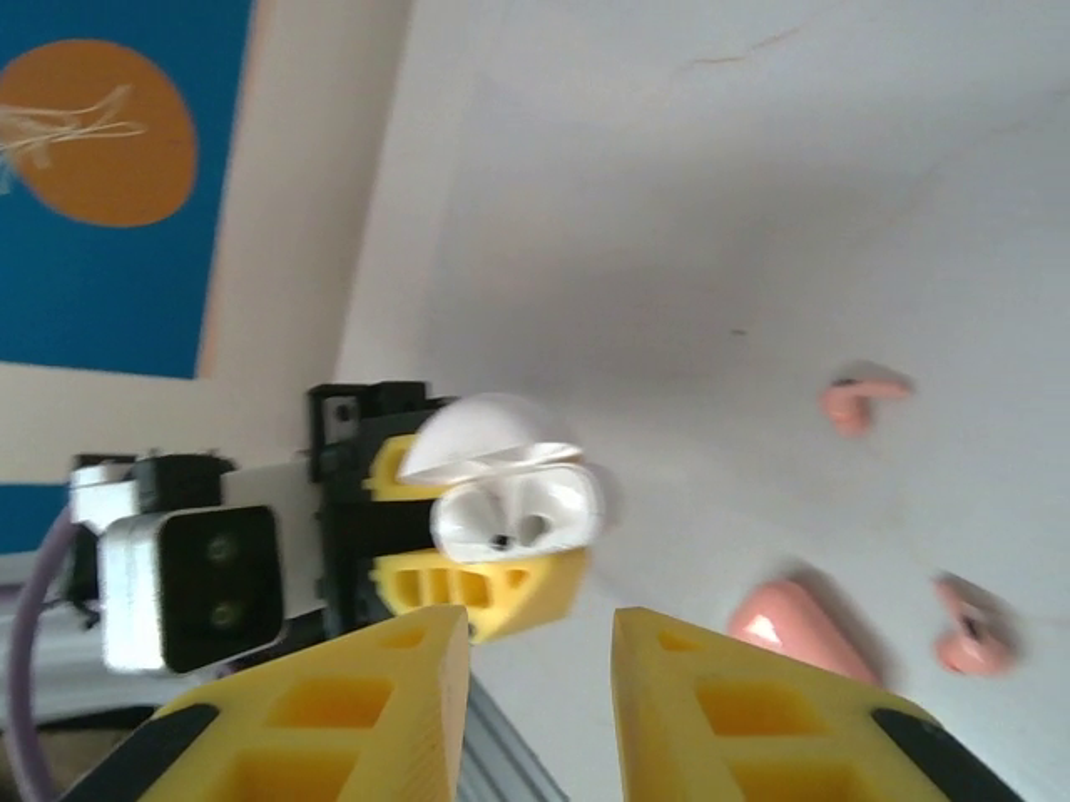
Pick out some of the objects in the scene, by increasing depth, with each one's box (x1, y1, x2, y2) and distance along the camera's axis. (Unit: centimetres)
- pink wireless earbud: [935, 578, 1015, 677]; 21.2 cm
- pink wireless earbud: [819, 379, 911, 438]; 25.4 cm
- pink wireless earbud: [727, 580, 881, 687]; 26.0 cm

